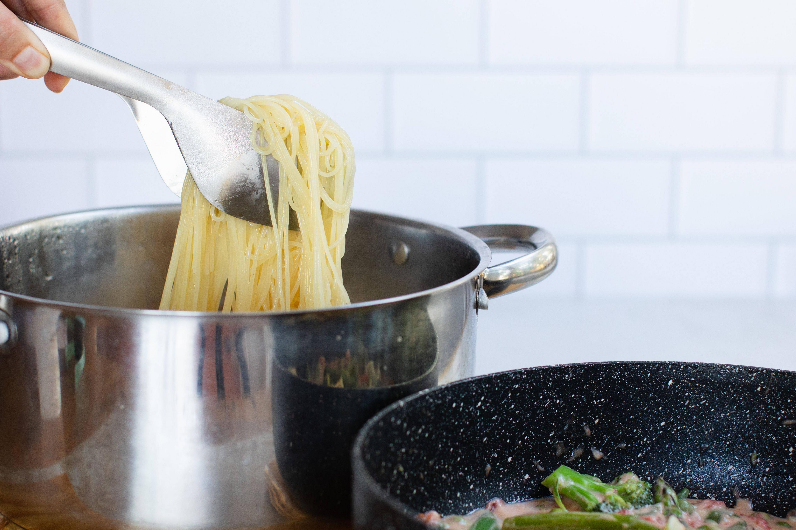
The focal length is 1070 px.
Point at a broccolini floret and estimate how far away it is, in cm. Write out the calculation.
Pixel: (598, 490)
Endpoints: (542, 484), (651, 497)
Size in the image = √((651 − 542)² + (497 − 484)²) = 110 px
Actual size ≈ 5.0 cm
Depth = focal length × actual size / size in the image = 1070 × 5.0 / 110 = 48.6 cm
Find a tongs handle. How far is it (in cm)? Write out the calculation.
Pixel: (103, 69)
Endpoints: (20, 18), (171, 99)
Size in the image = √((171 − 20)² + (99 − 18)²) = 171 px
Actual size ≈ 8.0 cm
Depth = focal length × actual size / size in the image = 1070 × 8.0 / 171 = 50.1 cm
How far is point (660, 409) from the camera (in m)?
0.502
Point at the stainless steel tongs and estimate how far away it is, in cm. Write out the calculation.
Pixel: (180, 129)
Endpoints: (24, 22), (297, 222)
Size in the image = √((297 − 24)² + (222 − 22)²) = 338 px
Actual size ≈ 17.4 cm
Depth = focal length × actual size / size in the image = 1070 × 17.4 / 338 = 55.1 cm
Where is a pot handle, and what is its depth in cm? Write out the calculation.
Pixel: (520, 264)
Endpoints: (481, 272), (557, 251)
Size in the image = √((557 − 481)² + (272 − 251)²) = 79 px
Actual size ≈ 4.0 cm
Depth = focal length × actual size / size in the image = 1070 × 4.0 / 79 = 54.2 cm
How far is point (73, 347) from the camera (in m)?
0.433
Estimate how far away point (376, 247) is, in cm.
63.5
